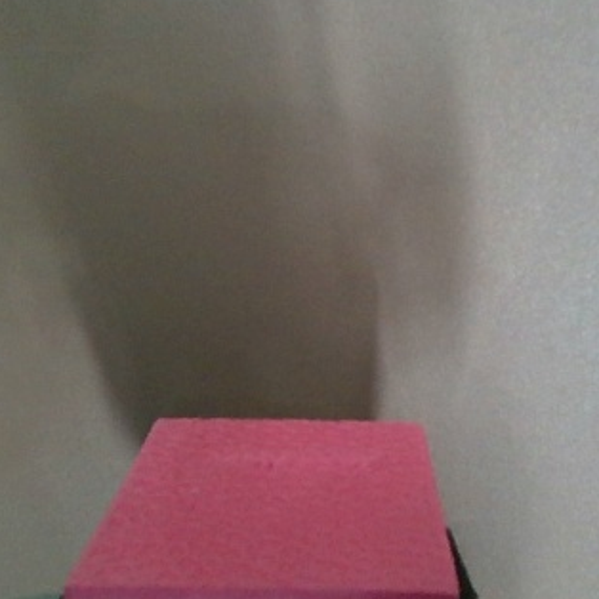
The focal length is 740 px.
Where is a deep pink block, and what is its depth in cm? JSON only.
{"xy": [262, 596], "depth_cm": 10.1}
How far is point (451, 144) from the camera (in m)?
0.168
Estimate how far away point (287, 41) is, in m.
0.165
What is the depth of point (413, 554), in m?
0.110
